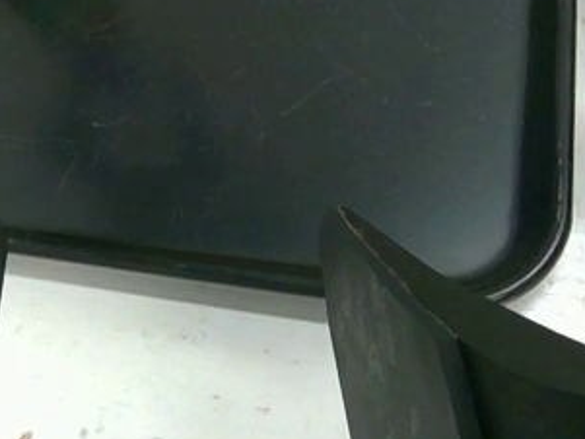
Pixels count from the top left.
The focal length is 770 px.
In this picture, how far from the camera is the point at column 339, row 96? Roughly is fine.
31 cm or so.
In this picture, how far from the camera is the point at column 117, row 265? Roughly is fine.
28 cm or so.
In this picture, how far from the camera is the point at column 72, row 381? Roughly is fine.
29 cm or so.
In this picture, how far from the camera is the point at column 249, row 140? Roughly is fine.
31 cm or so.
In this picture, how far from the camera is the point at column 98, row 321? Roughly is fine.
30 cm or so.
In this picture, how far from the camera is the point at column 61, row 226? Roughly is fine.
32 cm or so.
